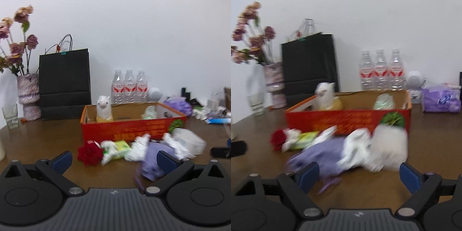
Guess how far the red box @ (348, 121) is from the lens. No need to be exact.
37 cm
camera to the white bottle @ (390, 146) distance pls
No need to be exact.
25 cm
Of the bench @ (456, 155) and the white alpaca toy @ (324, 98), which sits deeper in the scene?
The white alpaca toy
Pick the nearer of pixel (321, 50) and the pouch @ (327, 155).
The pouch @ (327, 155)
